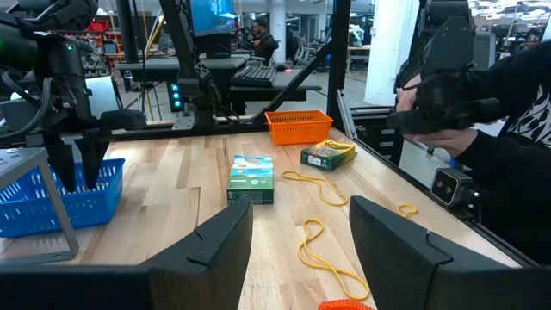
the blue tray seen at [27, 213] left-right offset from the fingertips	left by 32.3 cm
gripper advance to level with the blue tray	20.2 cm
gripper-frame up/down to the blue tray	down by 12.8 cm
